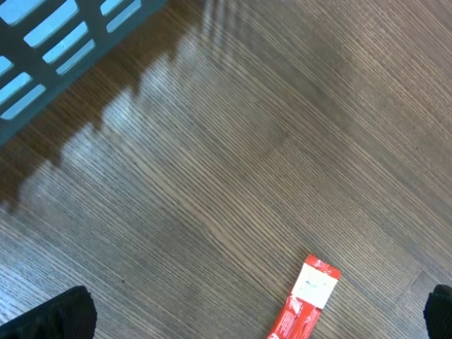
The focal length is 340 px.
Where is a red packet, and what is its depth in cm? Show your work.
Pixel: (317, 279)
Opposite edges: (281, 312), (312, 327)
Size in pixels = √((312 − 281)² + (327 − 312)²) = 34 px
True size ≈ 2.7 cm
Distance from the camera = focal length × true size ÷ size in pixels = 340 × 2.7 ÷ 34 = 27.0 cm
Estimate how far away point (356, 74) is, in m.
0.281
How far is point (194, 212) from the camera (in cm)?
24.6
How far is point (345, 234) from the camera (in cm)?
27.2
